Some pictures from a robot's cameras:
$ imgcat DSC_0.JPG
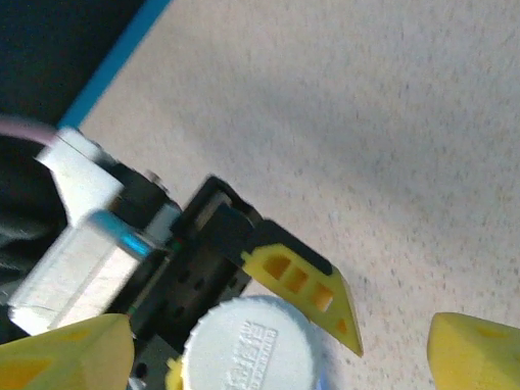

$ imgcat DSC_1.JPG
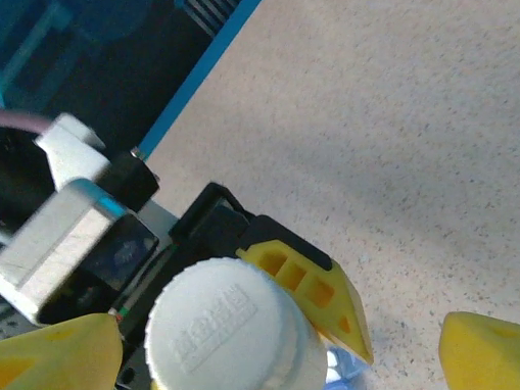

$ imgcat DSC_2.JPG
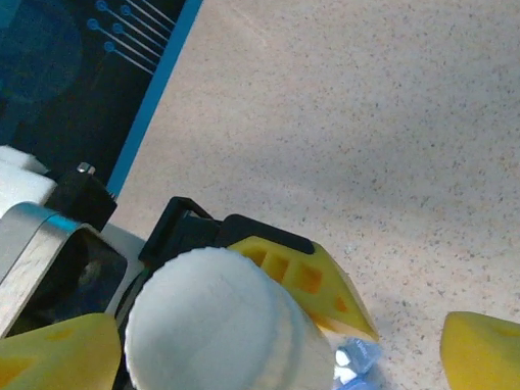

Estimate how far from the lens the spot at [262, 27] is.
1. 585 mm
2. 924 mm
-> 1. 585 mm
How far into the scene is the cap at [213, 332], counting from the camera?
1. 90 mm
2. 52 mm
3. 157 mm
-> 1. 90 mm
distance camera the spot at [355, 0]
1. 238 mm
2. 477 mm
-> 2. 477 mm
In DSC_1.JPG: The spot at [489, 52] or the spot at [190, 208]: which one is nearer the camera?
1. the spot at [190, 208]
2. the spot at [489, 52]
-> 1. the spot at [190, 208]
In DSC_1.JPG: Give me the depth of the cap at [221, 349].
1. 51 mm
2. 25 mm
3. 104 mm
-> 3. 104 mm
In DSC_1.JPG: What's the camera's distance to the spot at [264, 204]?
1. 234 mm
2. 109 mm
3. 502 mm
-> 3. 502 mm
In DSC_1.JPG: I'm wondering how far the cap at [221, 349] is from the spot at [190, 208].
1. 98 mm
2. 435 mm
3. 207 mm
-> 1. 98 mm
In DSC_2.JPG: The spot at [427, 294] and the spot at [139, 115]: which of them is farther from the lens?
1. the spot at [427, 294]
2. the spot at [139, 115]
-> 2. the spot at [139, 115]
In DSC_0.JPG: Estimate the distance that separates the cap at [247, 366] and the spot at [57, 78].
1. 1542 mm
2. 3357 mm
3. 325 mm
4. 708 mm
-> 4. 708 mm
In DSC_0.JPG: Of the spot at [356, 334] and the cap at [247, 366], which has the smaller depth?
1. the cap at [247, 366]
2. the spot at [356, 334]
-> 1. the cap at [247, 366]
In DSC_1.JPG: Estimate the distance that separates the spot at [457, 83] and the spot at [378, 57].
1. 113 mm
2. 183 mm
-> 1. 113 mm
